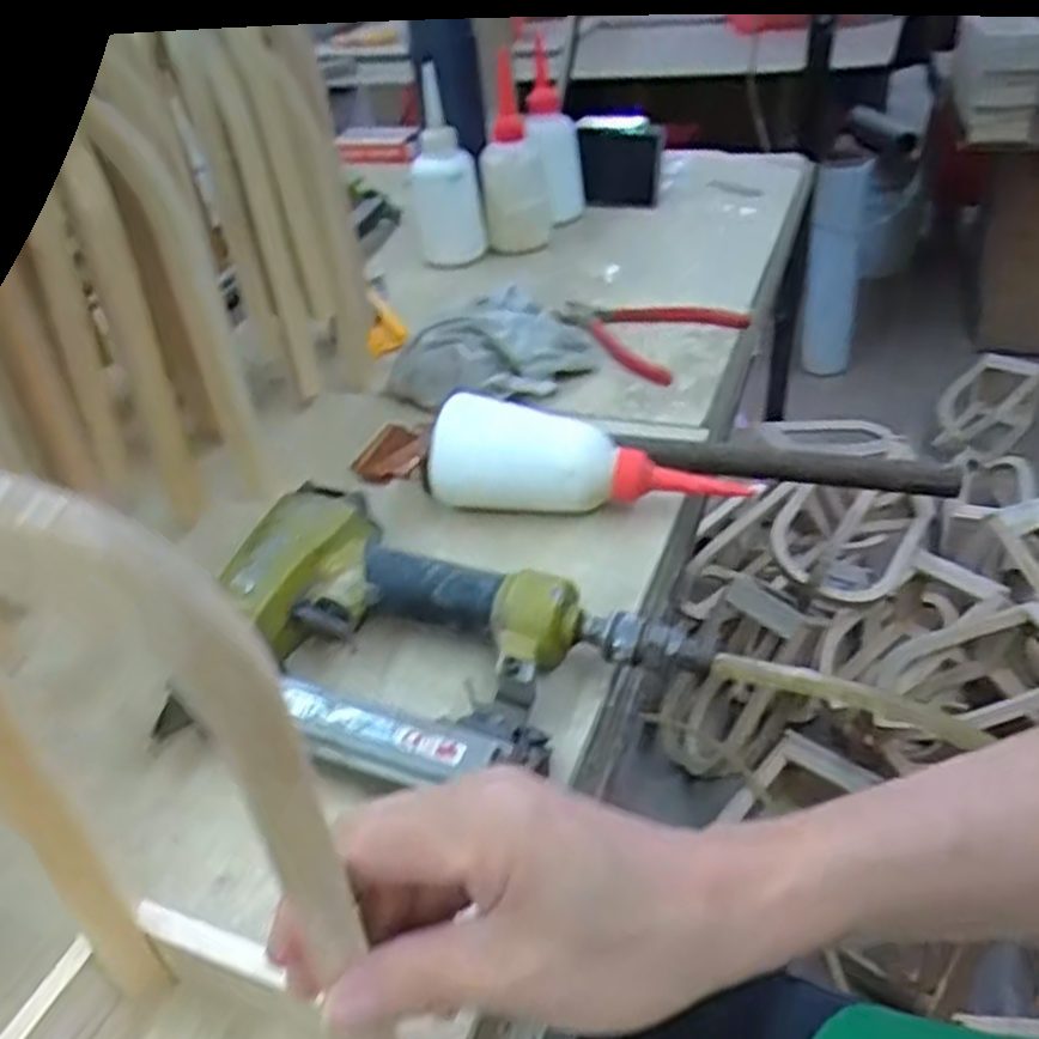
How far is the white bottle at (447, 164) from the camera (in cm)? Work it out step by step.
Edges: (423, 63), (457, 267)
True size across the line of sight: about 19.5 cm
Size in pixels = sqrt((457 - 423)^2 + (267 - 63)^2) = 207 px
Focal length: about 920 px
Distance = focal length * true size / size in pixels = 920 * 19.5 / 207 = 86.7 cm
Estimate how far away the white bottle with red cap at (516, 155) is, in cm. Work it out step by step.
Edges: (501, 48), (529, 252)
True size across the line of sight: about 19.9 cm
Size in pixels = sqrt((529 - 501)^2 + (252 - 48)^2) = 206 px
Distance = focal length * true size / size in pixels = 920 * 19.9 / 206 = 88.9 cm
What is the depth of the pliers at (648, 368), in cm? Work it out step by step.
Edges: (560, 317), (750, 323)
True size across the line of sight: about 14.8 cm
Size in pixels = sqrt((750 - 560)^2 + (323 - 317)^2) = 190 px
Distance = focal length * true size / size in pixels = 920 * 14.8 / 190 = 71.7 cm
